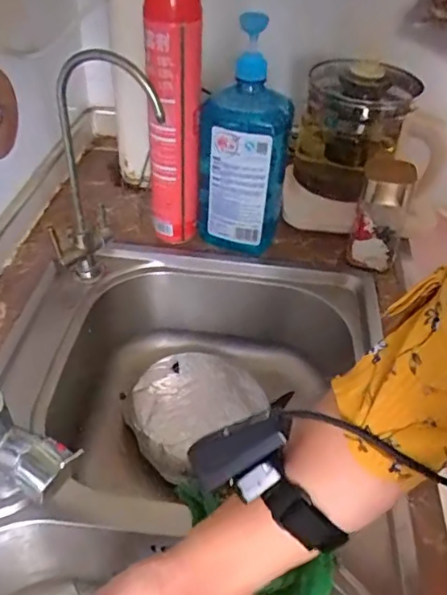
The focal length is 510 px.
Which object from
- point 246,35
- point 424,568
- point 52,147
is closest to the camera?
point 424,568

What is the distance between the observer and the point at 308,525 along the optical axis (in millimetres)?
328

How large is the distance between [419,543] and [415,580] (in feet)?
0.105

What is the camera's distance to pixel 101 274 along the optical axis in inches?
26.80

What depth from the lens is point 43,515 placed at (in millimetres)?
452

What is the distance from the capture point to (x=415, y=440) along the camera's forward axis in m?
0.318

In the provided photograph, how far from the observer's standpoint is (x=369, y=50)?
2.790 feet

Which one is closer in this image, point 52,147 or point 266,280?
point 266,280

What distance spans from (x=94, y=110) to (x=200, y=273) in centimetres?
43.5

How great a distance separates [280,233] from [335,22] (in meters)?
0.359

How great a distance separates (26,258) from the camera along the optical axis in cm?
69.6

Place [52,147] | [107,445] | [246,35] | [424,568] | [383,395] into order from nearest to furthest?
[383,395] → [424,568] → [246,35] → [107,445] → [52,147]

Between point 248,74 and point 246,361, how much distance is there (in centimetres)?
37.5

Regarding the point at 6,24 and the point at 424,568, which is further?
the point at 6,24

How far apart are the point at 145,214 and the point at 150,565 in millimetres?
549

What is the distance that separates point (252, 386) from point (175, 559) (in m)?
0.349

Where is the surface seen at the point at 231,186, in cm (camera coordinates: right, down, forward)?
(1.0, -14.2, 65.6)

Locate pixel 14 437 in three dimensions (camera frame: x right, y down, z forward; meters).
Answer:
(-0.170, 0.114, 0.415)

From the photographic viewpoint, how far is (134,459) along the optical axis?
2.141 ft

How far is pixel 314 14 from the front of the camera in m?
0.801

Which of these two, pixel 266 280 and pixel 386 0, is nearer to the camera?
pixel 266 280

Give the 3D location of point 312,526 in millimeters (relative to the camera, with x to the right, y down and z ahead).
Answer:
(57, 147, 327)

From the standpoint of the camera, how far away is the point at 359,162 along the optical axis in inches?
29.60
